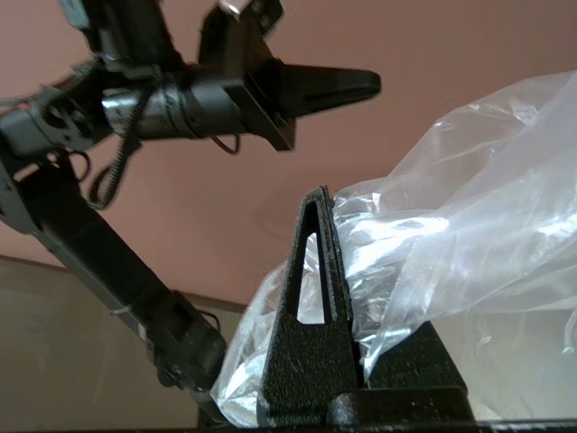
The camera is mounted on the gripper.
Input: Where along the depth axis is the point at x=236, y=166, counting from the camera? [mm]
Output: Around 668 mm.
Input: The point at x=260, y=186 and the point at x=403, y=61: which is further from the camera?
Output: The point at x=260, y=186.
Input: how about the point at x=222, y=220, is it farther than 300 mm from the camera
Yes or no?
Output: Yes.
